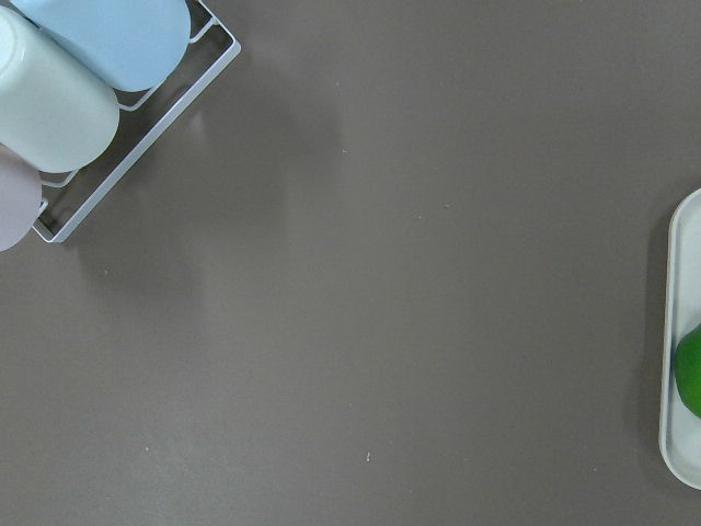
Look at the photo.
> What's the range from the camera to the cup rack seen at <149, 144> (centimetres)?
Close to 41.4 centimetres.
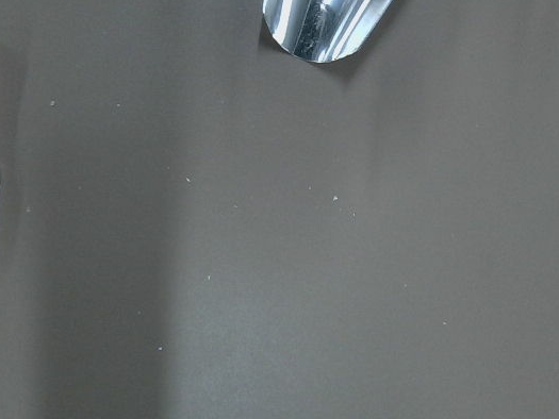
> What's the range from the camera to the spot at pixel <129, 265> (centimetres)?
Close to 34.1 centimetres.
